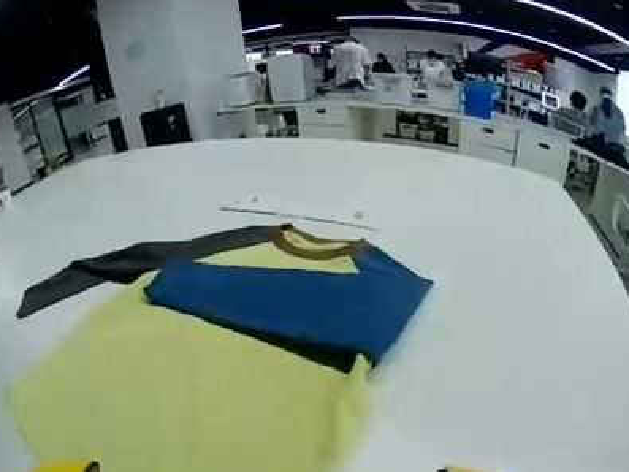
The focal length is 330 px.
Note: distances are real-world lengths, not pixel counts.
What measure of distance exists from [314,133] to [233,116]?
1.06 metres

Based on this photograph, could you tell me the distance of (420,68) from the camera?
213.49 inches

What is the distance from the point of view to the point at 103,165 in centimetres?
130.7

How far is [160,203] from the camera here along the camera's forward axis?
67.9 cm

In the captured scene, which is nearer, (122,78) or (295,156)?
(295,156)

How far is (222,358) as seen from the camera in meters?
0.28

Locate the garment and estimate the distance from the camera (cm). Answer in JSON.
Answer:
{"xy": [211, 385], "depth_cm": 25.3}

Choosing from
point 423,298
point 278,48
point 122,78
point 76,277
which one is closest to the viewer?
point 423,298

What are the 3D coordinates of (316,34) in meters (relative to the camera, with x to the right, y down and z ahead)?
(0.196, -3.912, 5.564)

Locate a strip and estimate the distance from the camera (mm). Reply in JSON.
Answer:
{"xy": [324, 219], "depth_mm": 539}

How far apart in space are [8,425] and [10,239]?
2.509ft

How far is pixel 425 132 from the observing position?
453.1 cm

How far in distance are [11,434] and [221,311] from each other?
0.27 m

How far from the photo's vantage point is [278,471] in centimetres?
18.4

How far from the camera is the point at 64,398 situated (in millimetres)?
227

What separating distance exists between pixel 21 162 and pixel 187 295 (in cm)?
679.0

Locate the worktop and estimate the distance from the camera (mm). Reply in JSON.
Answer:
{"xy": [528, 306], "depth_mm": 337}

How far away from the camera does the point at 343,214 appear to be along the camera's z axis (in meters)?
0.55

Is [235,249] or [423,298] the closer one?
[423,298]

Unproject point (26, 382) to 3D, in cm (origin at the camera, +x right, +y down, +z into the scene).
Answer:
(-31.8, 14.5, 23.9)
